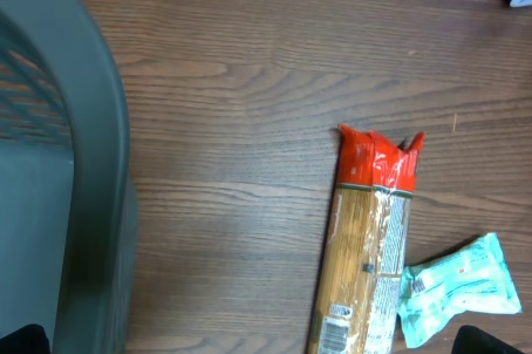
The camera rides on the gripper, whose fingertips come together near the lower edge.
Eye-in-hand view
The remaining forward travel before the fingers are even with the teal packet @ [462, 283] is 246 mm.
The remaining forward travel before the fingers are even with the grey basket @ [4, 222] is 249 mm.
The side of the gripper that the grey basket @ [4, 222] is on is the left.
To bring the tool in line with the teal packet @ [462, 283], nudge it right.
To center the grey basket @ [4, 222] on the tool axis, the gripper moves 230 mm left and 96 mm down.
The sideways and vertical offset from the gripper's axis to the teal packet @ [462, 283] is 224 mm right and 164 mm down.
